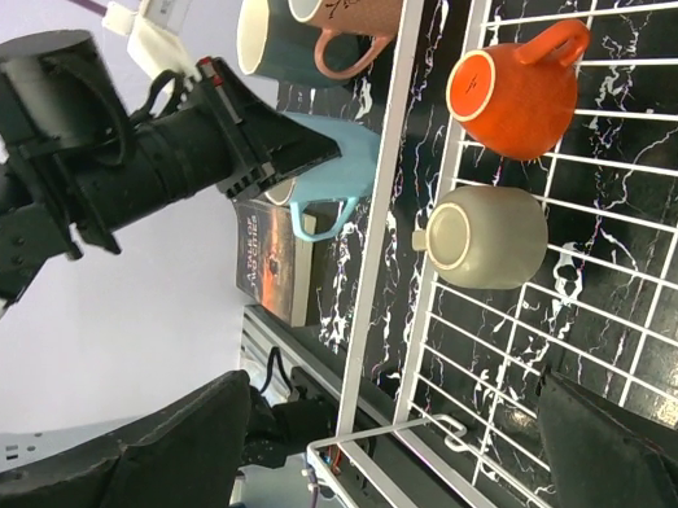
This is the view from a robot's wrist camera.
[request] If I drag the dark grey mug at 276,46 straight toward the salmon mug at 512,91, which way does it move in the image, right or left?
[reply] Right.
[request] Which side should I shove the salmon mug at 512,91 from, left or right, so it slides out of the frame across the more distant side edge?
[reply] Right.
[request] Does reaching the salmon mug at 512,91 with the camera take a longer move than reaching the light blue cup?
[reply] No.
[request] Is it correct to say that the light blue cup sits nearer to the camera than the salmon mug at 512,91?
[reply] No.
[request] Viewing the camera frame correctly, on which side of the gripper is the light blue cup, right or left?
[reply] Left.
